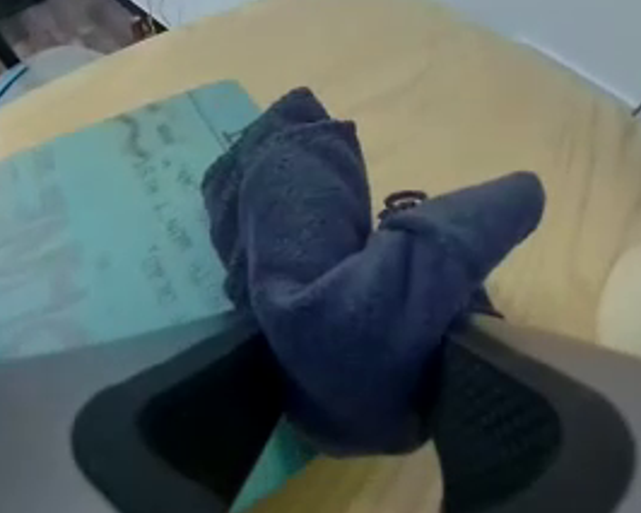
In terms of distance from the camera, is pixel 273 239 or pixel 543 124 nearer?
pixel 273 239

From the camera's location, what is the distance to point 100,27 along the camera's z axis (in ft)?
4.612

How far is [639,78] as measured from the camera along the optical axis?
340 millimetres

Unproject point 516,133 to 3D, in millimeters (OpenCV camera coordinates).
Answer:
(151, -86, 245)

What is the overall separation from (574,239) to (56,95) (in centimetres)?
36.3

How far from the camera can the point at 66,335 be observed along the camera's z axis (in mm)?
119

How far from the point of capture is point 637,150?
0.842 ft

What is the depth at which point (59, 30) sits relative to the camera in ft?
4.500

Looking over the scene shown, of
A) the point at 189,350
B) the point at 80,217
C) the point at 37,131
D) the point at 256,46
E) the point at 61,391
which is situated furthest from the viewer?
the point at 256,46

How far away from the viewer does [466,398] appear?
0.283 feet

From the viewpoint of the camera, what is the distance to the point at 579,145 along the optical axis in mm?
248

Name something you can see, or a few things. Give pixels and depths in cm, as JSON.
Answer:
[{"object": "bunched cloth", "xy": [348, 249], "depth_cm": 10.3}, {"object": "book", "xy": [32, 230], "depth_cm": 13.2}]

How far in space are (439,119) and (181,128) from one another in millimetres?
177

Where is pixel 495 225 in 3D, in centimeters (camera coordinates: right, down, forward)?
(5.0, -0.7, 9.9)

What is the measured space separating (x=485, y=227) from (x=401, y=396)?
5.1 cm

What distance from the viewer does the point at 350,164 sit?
0.376ft

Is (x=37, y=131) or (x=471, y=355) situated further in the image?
(x=37, y=131)

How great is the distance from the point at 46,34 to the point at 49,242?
203.5cm
